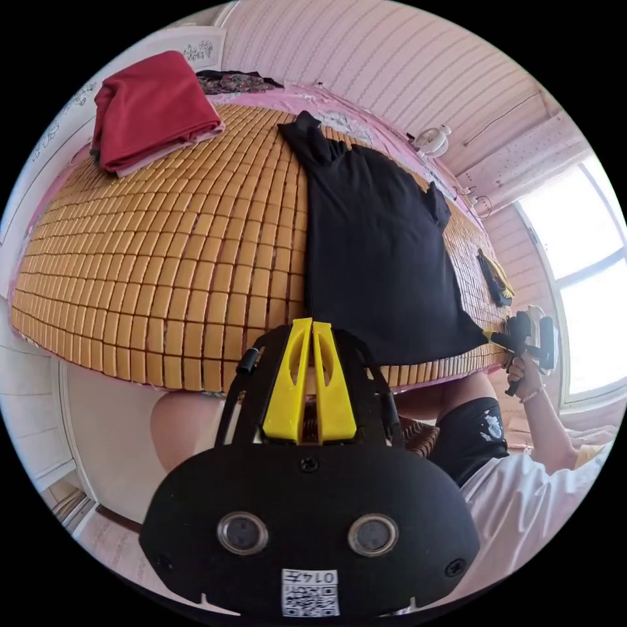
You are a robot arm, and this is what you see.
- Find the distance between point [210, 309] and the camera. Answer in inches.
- 7.3in.
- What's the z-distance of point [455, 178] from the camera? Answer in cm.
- 104.2cm.
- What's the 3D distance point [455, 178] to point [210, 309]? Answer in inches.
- 79.0in.
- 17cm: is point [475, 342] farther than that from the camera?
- Yes.
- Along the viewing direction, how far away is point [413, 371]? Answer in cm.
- 28.7cm.
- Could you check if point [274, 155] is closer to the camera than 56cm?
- Yes.
